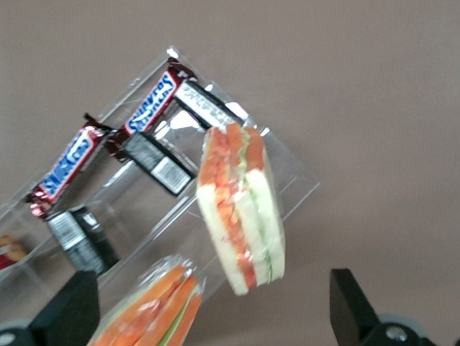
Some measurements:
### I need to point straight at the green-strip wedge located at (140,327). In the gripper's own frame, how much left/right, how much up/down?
65 millimetres left; 101 millimetres down

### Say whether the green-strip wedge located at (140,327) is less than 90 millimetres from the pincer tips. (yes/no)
No

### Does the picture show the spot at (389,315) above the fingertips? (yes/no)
No

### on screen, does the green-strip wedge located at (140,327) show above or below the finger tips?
Below

